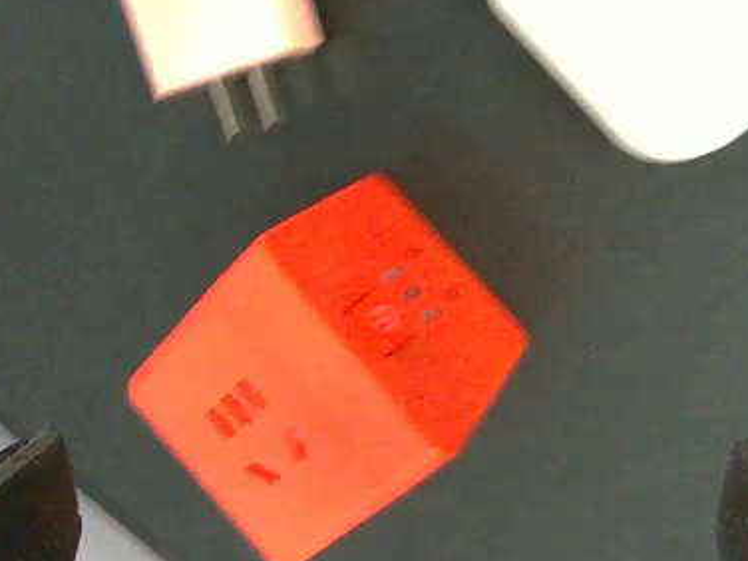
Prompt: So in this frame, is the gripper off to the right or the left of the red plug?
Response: right

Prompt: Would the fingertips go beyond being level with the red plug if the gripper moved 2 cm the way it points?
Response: no

